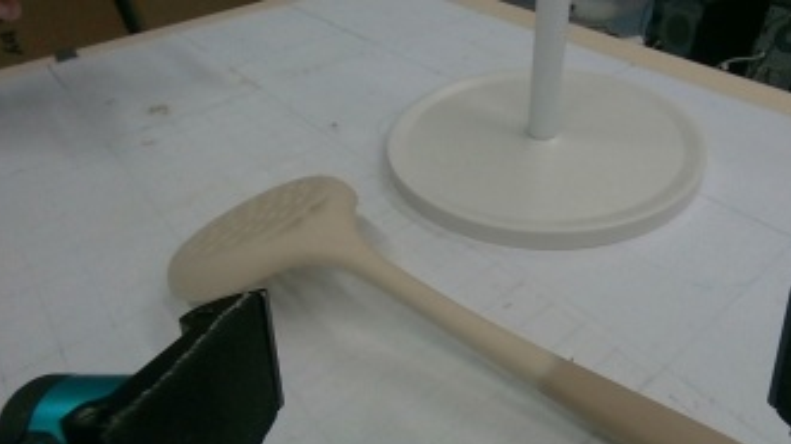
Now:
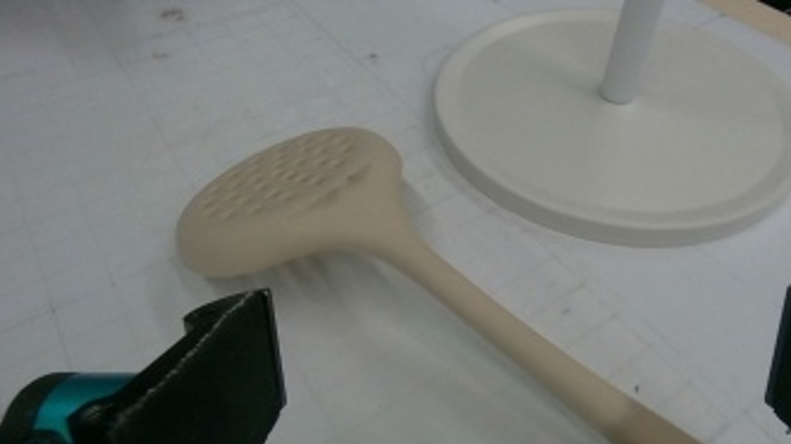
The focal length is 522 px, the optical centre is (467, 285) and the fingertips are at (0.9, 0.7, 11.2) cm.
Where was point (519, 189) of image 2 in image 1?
[461, 213]
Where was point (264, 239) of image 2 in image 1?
[242, 262]
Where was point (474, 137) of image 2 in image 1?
[421, 177]
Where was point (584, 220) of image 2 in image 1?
[518, 231]
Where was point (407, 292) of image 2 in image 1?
[370, 303]
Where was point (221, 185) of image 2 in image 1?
[205, 232]
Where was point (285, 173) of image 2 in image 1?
[259, 213]
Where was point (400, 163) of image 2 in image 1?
[355, 196]
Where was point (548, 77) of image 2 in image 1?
[482, 125]
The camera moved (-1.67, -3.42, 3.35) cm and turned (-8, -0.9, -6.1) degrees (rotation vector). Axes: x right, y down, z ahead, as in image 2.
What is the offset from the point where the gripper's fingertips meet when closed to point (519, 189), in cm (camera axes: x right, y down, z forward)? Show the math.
Same point in image 1: (461, 213)
Lens distortion: small
Without the rotation = (461, 213) rotated by (8, 0.9, 6.1) degrees = (481, 137)
Parallax in y = 137 - 189 = -52 px
Pixels from centre = 137 - 285 = -148 px
Depth = (focal length * move down - pixels from centre * move ahead) / parallax = (522 * (-3.42) - (-148) * 3.35) / (-52) = (-1785.24 - (-495.8)) / (-52) = -1289.44 / (-52) = 24.8 cm
Right of the camera = (x - centre x) * depth / focal length = (519 - 467) * 24.8 / 522 = 2.5 cm
Down from the camera = (y - centre y) * depth / focal length = (189 - 285) * 24.8 / 522 = -4.6 cm
Offset = (right, down, depth) - fingertips = (2.5, -4.6, 24.8) - (0.9, 0.7, 11.2) = (1.6, -5.3, 13.6) cm
Would closing now pinch that exact spot? no
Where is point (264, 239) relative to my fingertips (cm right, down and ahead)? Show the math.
Same point in image 1: (242, 262)
Lens distortion: small
Without the rotation = (242, 262) rotated by (8, 0.9, 6.1) degrees = (255, 165)
Parallax in y = 165 - 239 = -74 px
Pixels from centre = 165 - 285 = -120 px
Depth = (focal length * move down - pixels from centre * move ahead) / parallax = (522 * (-3.42) - (-120) * 3.35) / (-74) = (-1785.24 - (-402)) / (-74) = -1383.24 / (-74) = 18.7 cm
Right of the camera = (x - centre x) * depth / focal length = (264 - 467) * 18.7 / 522 = -7.3 cm
Down from the camera = (y - centre y) * depth / focal length = (239 - 285) * 18.7 / 522 = -1.6 cm
Offset = (right, down, depth) - fingertips = (-7.3, -1.6, 18.7) - (0.9, 0.7, 11.2) = (-8.2, -2.3, 7.5) cm
Would closing now pinch that exact spot? no
